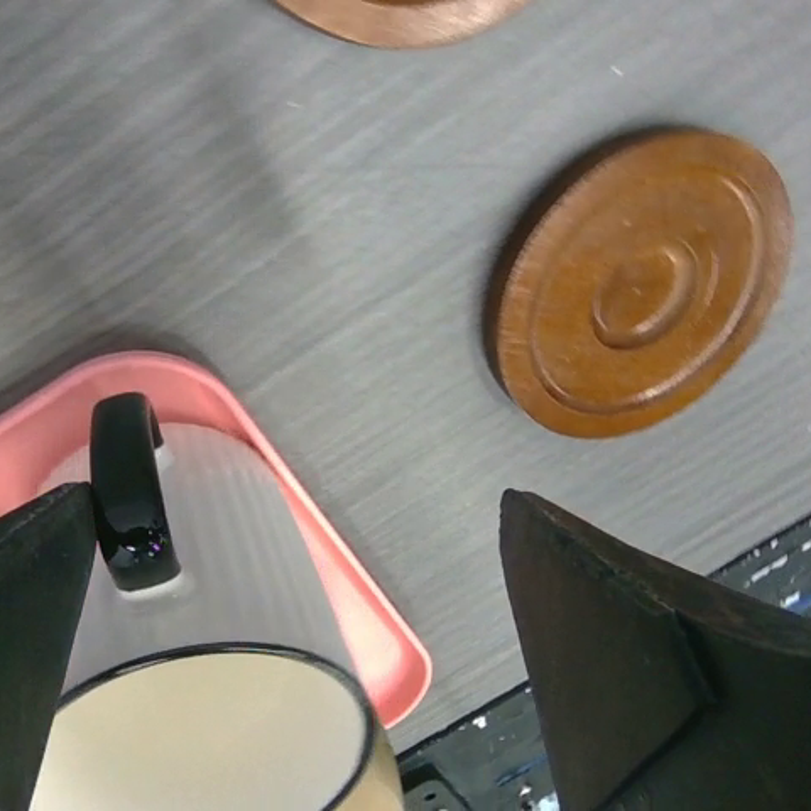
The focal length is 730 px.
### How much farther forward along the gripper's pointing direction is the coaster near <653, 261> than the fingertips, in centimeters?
11

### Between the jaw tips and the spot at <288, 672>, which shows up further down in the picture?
the spot at <288, 672>

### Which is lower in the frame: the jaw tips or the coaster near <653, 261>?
the jaw tips

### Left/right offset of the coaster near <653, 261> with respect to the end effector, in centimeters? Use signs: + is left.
-12

